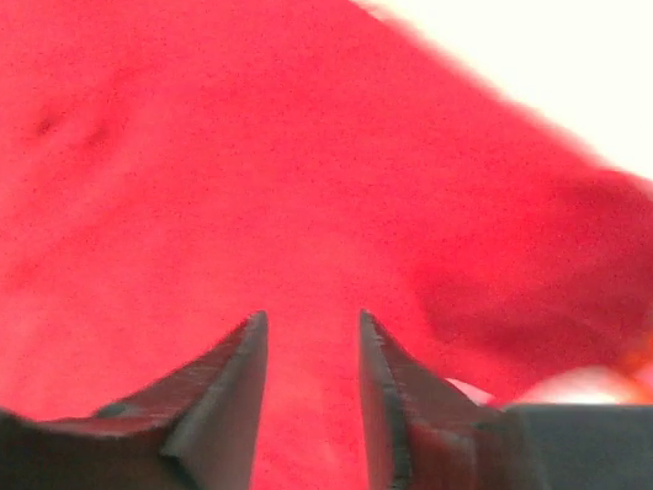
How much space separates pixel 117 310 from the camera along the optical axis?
0.253 m

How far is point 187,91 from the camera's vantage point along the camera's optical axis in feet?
0.670

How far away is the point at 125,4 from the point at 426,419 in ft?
0.679

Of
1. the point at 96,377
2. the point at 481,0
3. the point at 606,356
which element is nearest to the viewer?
the point at 481,0

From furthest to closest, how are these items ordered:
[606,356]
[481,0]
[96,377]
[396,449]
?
[96,377] > [606,356] > [481,0] > [396,449]

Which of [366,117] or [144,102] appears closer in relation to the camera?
[366,117]

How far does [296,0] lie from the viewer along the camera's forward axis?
0.184 m

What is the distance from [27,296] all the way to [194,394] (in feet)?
0.756

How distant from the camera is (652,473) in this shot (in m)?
0.030

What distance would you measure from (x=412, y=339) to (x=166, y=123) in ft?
0.469

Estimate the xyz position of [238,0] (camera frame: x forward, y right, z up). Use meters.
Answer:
(0.189, -0.034, 0.094)

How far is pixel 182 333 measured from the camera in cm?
24.8

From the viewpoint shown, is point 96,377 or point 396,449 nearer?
point 396,449

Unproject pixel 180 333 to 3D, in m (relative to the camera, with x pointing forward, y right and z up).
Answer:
(0.248, -0.075, -0.045)

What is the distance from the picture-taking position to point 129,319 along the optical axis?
0.830 ft

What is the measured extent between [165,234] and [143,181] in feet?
0.087

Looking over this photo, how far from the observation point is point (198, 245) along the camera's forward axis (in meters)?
0.229

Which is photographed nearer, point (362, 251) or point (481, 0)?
point (481, 0)

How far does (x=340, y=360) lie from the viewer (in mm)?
228

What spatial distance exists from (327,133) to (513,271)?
92 millimetres

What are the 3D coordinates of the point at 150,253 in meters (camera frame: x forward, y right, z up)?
(0.237, -0.086, -0.004)

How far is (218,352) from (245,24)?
0.454 feet

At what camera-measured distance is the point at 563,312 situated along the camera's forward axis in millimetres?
190
